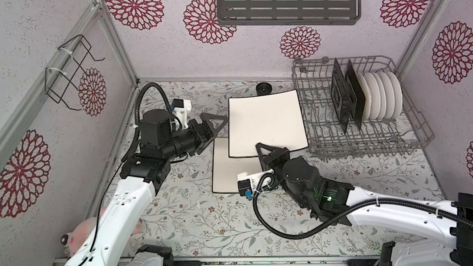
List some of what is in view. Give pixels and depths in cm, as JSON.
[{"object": "grey wire dish rack", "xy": [359, 107], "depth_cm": 98.1}]
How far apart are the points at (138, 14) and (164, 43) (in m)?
0.148
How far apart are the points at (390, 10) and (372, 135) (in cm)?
47.3
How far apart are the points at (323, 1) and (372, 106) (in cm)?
41.6
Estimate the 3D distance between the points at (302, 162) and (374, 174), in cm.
50.5
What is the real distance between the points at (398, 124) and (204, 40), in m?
0.843
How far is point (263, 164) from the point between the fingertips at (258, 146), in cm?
9.4
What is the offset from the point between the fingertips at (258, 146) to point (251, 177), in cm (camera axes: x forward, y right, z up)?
-9.7, -1.7, -6.0
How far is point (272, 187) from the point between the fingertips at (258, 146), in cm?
13.7
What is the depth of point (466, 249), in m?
0.410
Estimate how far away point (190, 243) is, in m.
0.808
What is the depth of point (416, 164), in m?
0.976
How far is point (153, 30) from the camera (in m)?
1.084
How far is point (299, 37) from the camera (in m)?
1.136
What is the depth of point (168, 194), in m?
0.904
